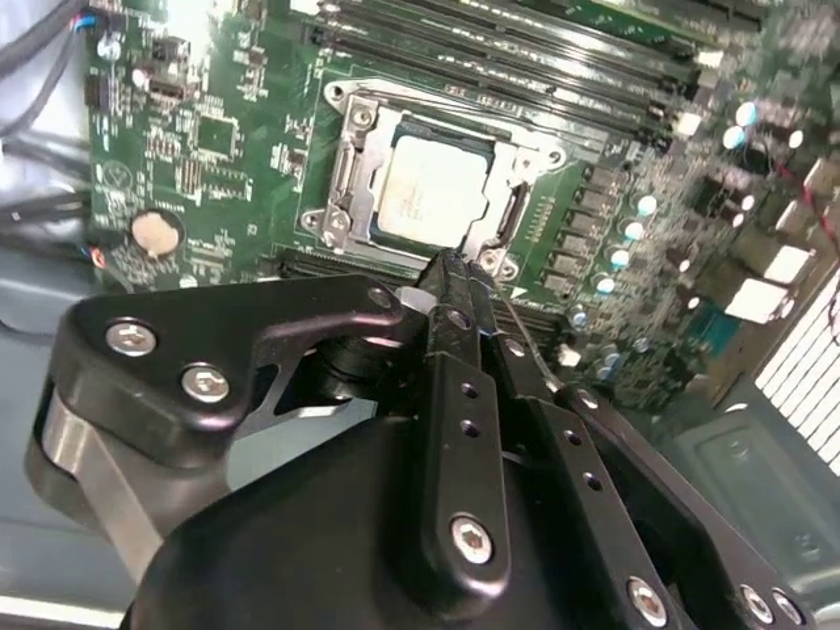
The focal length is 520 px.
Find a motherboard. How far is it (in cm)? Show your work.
Pixel: (617, 154)
Edge pixels: (93, 204), (818, 204)
Size in pixels = 818 - 93 = 725 px
Physical size: about 31.2 cm
Depth = focal length * physical size / size in pixels = 520 * 31.2 / 725 = 22.4 cm
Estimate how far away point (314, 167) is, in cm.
22.2
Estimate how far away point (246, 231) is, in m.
0.24
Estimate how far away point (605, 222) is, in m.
0.23
